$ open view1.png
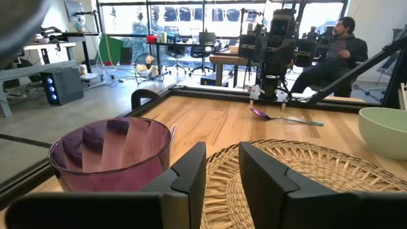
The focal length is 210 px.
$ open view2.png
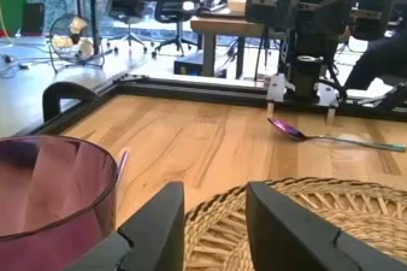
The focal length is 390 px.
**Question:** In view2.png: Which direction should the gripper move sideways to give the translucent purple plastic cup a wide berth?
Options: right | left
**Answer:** right

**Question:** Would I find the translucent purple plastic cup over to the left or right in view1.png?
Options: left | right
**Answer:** left

